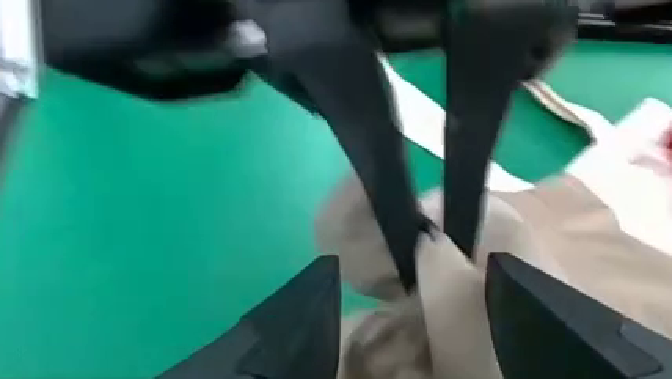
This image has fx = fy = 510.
Judging by eye, pixel (87,52) is 14cm from the camera.
The image puts pixel (208,271) at a depth of 29cm.
Looking through the camera, pixel (14,10) is about 36cm away.
